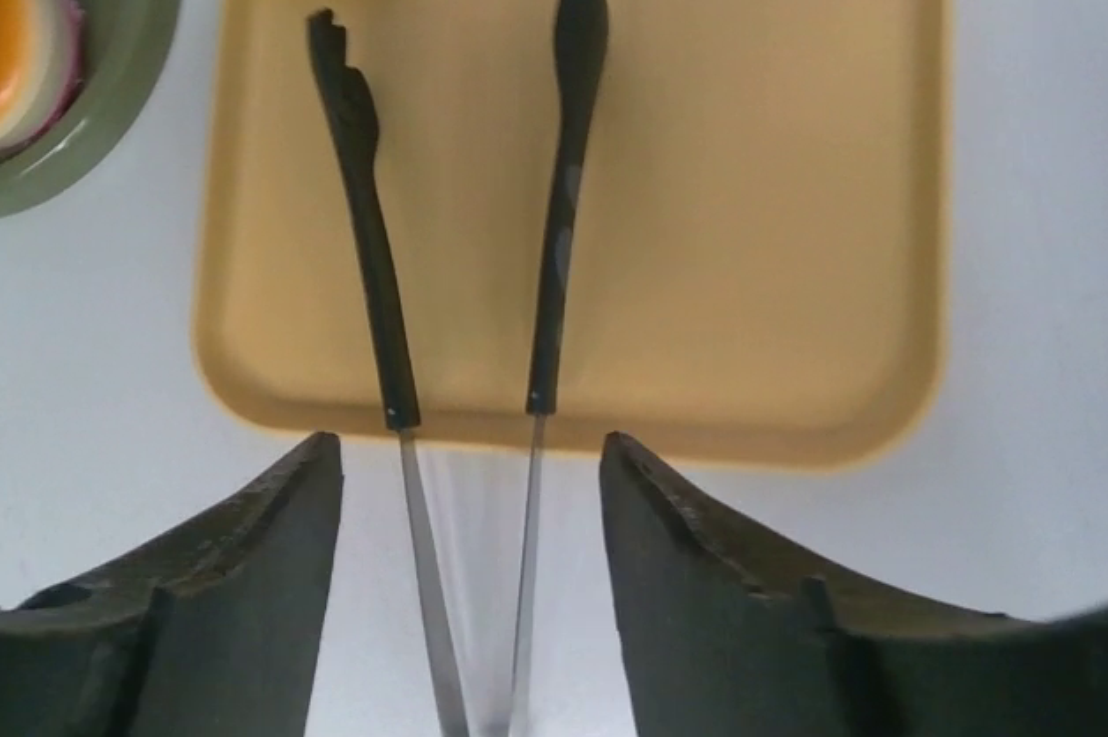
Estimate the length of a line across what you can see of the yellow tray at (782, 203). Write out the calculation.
Physical span ≈ 22.6 cm
Edge pixels: (206, 190), (945, 203)
Span in pixels = √((945 − 206)² + (203 − 190)²) = 739 px
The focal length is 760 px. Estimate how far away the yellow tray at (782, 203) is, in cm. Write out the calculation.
Depth = focal length × physical span ÷ span in pixels = 760 × 22.6 ÷ 739 = 23.2 cm
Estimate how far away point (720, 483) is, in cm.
21.9
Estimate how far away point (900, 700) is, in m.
0.050
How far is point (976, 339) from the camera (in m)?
0.206
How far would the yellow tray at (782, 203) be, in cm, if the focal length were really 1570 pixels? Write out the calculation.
Depth = focal length × physical span ÷ span in pixels = 1570 × 22.6 ÷ 739 = 48.0 cm
